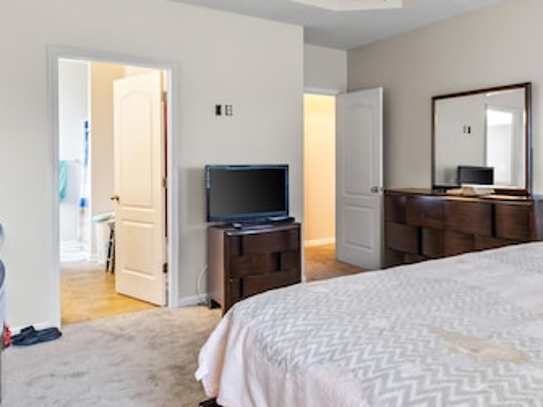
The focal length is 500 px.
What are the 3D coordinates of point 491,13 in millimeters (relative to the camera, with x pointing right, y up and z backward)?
(1866, 1608, -3889)

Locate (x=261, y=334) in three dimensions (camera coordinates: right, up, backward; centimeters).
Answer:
(-2, -37, -150)

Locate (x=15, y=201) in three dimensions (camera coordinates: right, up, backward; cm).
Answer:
(-175, 3, -384)

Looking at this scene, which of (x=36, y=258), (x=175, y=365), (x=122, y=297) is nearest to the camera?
(x=175, y=365)

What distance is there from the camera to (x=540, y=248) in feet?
7.75

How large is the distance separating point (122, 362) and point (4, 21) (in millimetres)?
2431

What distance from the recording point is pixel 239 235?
162 inches

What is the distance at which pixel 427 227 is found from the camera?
434 centimetres

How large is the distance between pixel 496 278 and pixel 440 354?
0.85m

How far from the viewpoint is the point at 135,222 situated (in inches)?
187

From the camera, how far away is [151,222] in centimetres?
457

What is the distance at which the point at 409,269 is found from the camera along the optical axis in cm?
207

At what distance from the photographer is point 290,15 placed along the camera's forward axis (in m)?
4.44

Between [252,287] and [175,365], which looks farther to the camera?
[252,287]

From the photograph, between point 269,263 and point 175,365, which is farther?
point 269,263

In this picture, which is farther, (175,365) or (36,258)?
(36,258)

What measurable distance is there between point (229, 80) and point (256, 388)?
3.48 m

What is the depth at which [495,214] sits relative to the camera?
11.8ft

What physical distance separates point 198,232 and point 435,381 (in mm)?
3633

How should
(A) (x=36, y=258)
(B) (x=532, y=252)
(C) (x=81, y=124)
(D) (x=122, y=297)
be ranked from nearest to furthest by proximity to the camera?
(B) (x=532, y=252) → (A) (x=36, y=258) → (D) (x=122, y=297) → (C) (x=81, y=124)

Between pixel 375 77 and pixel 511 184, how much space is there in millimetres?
2134

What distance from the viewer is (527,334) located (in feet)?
4.15

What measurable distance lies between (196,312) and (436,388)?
11.3 ft
